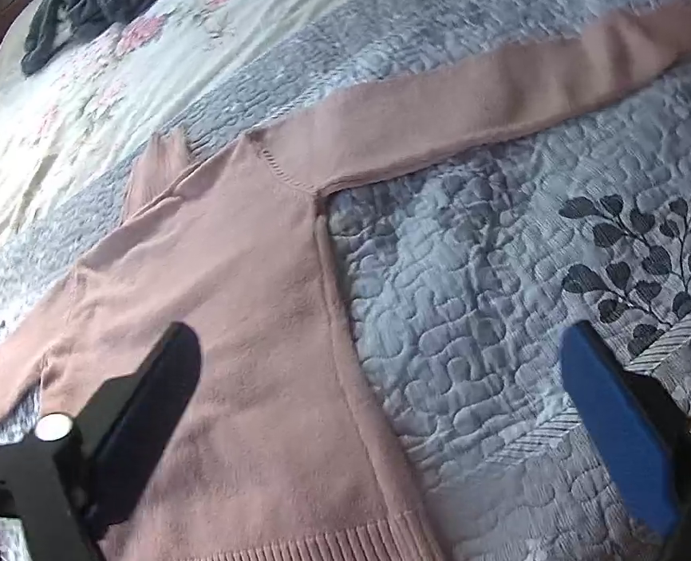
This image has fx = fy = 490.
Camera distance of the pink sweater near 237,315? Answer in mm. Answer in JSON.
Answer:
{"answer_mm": 458}
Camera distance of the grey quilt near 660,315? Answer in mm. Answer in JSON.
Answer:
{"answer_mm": 294}
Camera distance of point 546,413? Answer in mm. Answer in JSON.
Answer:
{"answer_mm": 314}
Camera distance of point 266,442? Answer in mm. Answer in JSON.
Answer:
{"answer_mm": 387}
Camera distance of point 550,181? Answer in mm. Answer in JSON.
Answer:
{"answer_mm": 381}
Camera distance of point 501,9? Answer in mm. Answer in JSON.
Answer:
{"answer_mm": 493}
